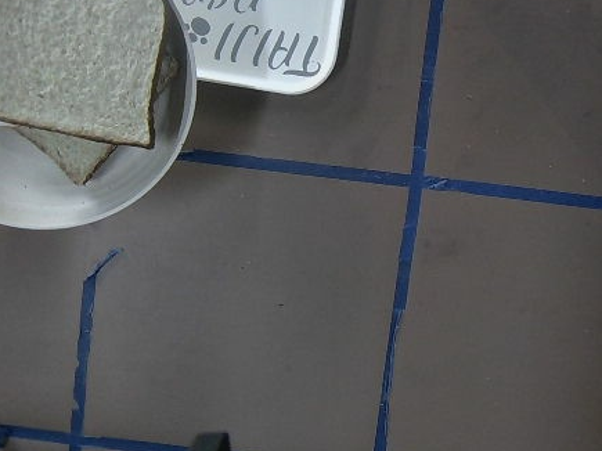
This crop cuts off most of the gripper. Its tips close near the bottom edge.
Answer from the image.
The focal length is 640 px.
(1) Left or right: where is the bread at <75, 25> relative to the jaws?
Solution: For the bread at <75, 25>, it's left.
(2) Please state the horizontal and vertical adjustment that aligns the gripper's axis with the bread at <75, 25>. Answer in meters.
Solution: Go 0.184 meters left and 0.141 meters up.
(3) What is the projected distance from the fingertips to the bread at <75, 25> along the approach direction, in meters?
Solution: I'd say 0.225 meters.
